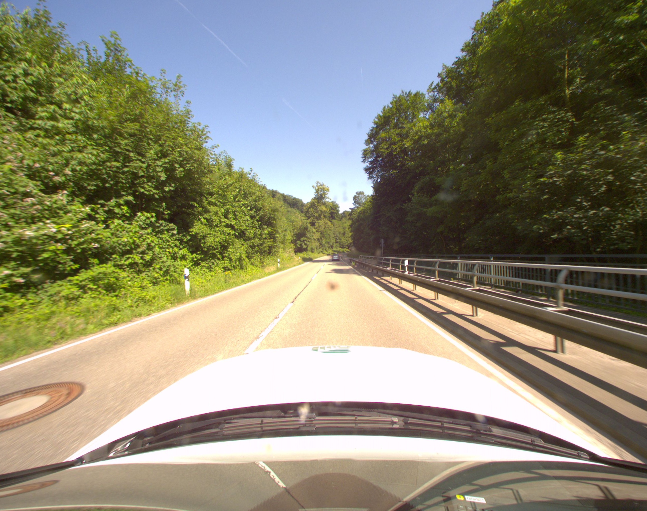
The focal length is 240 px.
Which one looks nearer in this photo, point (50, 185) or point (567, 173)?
point (50, 185)

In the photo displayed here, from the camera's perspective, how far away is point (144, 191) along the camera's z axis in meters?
9.12

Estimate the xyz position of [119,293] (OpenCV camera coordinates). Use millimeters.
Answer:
(-6043, 1115, 7010)

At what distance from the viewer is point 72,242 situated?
21.0 feet

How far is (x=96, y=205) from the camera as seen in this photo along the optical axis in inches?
312

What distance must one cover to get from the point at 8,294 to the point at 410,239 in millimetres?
35326

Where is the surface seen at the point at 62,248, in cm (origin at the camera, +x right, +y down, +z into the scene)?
(-608, -12, 554)

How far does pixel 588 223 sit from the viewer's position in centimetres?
1047

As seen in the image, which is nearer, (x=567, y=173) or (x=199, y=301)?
(x=199, y=301)

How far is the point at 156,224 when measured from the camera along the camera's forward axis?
33.2 feet

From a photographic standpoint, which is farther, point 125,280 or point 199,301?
point 199,301

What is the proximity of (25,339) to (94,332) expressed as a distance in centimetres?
102

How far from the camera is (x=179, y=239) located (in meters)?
12.0

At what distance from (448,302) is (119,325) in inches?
331

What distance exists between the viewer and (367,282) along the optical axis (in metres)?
13.1

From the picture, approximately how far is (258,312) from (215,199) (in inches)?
406

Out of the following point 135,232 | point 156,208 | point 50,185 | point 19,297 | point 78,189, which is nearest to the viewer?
point 19,297

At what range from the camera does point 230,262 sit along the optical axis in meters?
15.6

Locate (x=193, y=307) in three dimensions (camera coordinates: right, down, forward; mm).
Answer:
(-4201, 1627, 7545)

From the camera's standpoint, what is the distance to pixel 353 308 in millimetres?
6949

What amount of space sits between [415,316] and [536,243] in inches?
604

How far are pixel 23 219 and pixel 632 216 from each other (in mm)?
17840

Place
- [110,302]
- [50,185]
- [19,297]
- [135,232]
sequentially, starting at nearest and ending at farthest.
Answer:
[19,297] → [110,302] → [50,185] → [135,232]
